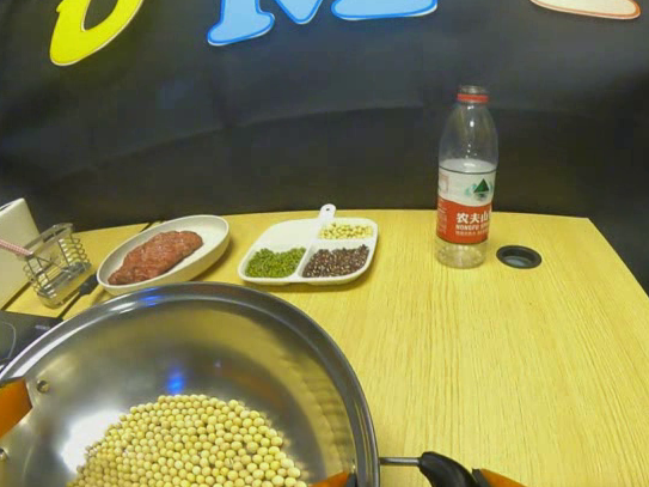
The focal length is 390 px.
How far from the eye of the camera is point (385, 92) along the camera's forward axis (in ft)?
1.671

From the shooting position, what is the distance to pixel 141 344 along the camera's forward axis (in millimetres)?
247

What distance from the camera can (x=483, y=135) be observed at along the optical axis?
0.353 metres

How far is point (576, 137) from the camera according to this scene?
0.439m

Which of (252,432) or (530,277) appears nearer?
(252,432)

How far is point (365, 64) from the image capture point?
0.498 m

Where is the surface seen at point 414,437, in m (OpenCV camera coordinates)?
(0.056, 0.145, 0.220)

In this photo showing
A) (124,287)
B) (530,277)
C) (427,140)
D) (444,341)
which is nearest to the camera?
(444,341)

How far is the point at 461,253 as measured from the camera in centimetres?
40.2

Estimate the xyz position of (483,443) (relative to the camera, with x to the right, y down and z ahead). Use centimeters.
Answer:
(10.0, 14.6, 20.2)

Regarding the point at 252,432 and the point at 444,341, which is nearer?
the point at 252,432

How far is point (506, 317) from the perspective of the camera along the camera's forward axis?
0.318 meters

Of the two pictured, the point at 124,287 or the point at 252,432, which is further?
the point at 124,287

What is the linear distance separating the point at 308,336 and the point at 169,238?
0.436 m

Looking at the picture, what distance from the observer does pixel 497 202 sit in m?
0.529

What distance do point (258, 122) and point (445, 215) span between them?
0.350 meters

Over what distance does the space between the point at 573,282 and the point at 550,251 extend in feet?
0.248

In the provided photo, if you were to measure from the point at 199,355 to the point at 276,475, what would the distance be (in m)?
0.105

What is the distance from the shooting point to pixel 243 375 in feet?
0.737

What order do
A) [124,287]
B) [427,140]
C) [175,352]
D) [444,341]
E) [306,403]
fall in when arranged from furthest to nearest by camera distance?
[427,140] → [124,287] → [444,341] → [175,352] → [306,403]

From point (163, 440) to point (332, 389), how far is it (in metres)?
0.137

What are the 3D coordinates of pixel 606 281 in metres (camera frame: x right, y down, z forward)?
(0.308, 0.034, 0.340)

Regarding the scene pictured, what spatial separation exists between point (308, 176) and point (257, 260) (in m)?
0.197
